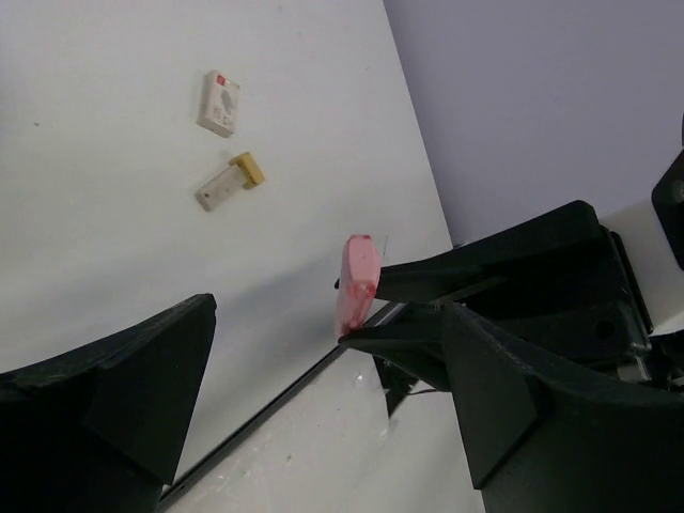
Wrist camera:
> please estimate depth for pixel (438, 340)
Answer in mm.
193 mm
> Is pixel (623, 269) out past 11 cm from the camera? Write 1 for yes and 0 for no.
1
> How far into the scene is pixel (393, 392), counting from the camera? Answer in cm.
56.1 cm
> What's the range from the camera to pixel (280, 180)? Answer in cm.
46.1 cm
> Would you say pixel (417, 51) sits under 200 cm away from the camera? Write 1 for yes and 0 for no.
1
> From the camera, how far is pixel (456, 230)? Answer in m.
0.824 m
